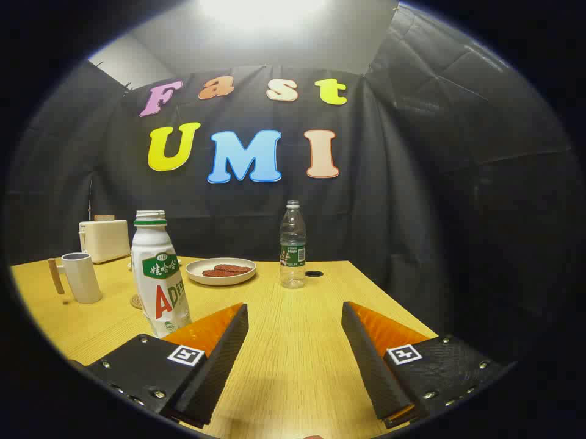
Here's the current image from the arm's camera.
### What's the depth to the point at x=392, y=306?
0.299 metres.

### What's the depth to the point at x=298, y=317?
0.291 metres.

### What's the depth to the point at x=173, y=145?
0.914 metres.

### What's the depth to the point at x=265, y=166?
0.899 metres.

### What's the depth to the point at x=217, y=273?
0.490 metres.

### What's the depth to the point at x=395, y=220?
0.786 metres.

